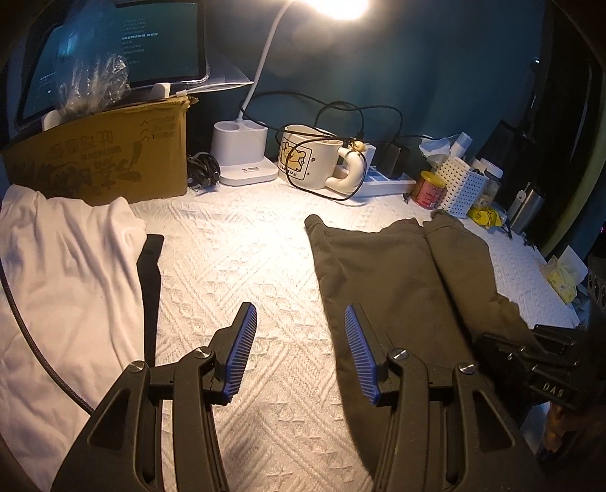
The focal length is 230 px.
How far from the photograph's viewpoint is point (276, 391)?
143 millimetres

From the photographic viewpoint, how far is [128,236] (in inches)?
6.39

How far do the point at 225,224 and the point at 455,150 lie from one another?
452 mm

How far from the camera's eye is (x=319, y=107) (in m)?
0.346

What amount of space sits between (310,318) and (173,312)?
116mm

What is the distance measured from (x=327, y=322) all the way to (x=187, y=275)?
0.132 metres

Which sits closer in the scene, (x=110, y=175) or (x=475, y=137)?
(x=110, y=175)

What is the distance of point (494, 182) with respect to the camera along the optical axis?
0.375 metres

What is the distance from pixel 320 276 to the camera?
0.733 feet

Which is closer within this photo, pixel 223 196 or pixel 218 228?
pixel 218 228

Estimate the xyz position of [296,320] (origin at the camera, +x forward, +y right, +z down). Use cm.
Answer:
(19.0, -0.4, 5.9)

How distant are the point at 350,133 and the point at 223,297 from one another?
340 mm

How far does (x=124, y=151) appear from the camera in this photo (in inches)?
7.15

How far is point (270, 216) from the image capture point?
28.2 centimetres

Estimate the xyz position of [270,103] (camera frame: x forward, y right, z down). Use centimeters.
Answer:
(32.9, -4.9, -24.5)

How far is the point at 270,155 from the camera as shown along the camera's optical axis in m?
0.388

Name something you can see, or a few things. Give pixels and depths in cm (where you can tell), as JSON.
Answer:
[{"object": "mug", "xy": [307, 159], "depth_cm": 32.3}, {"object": "white perforated basket", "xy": [462, 186], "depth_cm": 36.6}, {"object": "cardboard box", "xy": [102, 159]}, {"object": "dark olive-brown garment", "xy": [390, 273], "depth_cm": 23.2}, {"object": "black strip", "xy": [152, 273], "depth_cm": 17.8}, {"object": "red can", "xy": [430, 189], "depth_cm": 39.0}]
